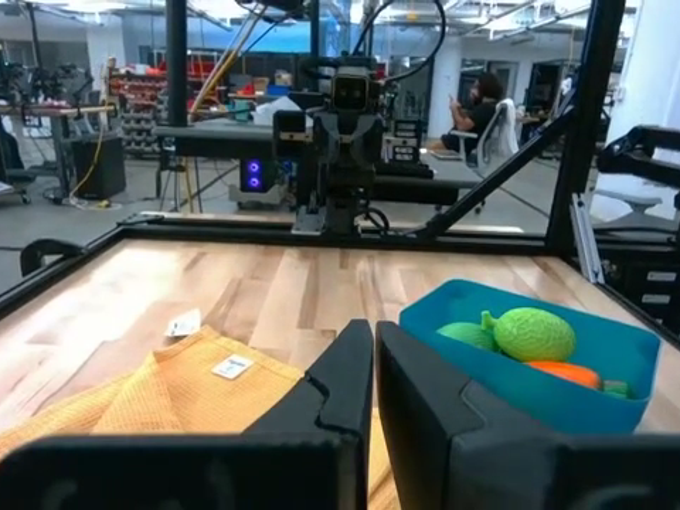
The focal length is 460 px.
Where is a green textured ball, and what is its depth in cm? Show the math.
Location: (533, 335)
Endpoints: (494, 336), (574, 333)
Size in pixels = √((574 - 494)² + (336 - 333)²) = 80 px
True size ≈ 6.3 cm
Depth = focal length · true size / size in pixels = 460 · 6.3 / 80 = 36.2 cm
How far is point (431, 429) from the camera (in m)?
0.064
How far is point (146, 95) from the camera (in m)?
4.504
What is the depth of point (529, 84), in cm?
450.3
